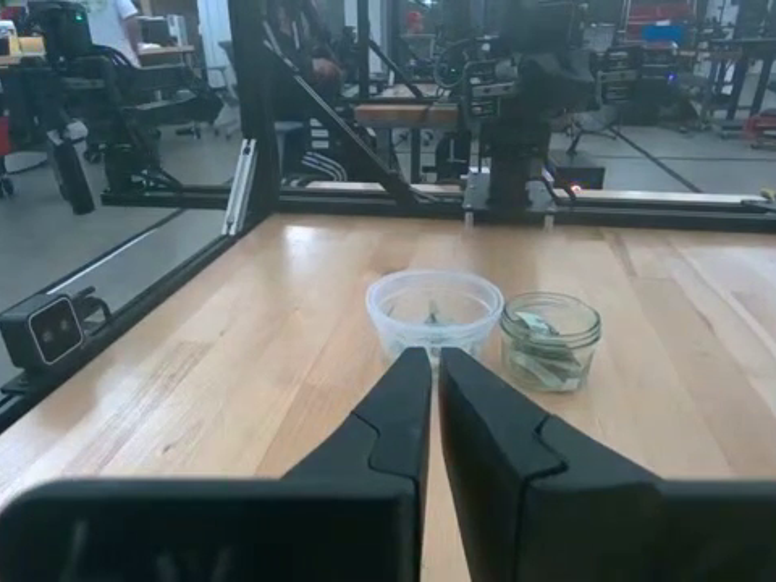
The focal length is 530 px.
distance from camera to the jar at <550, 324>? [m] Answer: 0.394 m
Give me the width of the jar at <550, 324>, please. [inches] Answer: 2.5 in
